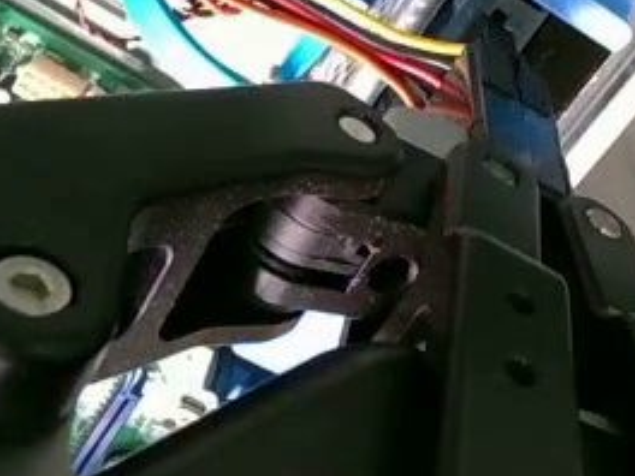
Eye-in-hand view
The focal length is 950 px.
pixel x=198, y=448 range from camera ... 7.5 cm
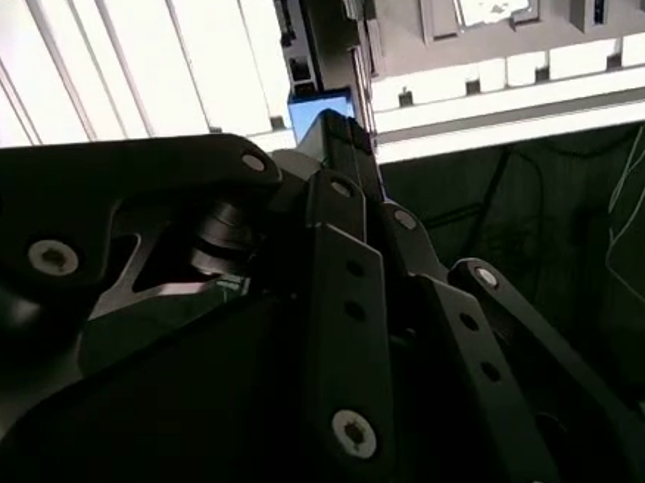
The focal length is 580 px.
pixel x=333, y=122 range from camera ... 15.5 cm
